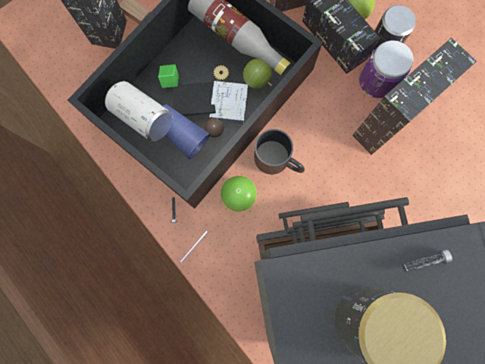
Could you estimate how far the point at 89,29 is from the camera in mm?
892

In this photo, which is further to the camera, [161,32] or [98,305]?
[98,305]

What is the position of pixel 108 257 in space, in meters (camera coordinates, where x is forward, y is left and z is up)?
(1.337, 0.417, -0.235)

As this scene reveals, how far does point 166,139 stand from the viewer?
913mm

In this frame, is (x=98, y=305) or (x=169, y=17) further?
(x=98, y=305)

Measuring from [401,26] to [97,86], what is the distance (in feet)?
1.974

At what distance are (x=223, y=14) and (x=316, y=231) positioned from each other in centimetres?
45.8

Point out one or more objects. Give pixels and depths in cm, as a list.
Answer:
- block (168, 76): 89.4 cm
- cup (186, 134): 83.0 cm

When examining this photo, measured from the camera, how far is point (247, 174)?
901mm

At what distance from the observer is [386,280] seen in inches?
18.80

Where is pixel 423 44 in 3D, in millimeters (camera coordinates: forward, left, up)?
(953, -404, 306)

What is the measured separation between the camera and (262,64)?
0.867m

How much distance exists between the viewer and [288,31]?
33.68 inches

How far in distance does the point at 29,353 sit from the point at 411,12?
1589mm

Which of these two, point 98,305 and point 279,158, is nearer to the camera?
point 279,158

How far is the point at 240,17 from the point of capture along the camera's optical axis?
0.843 metres

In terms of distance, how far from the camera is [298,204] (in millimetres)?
888

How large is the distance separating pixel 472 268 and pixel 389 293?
0.168m
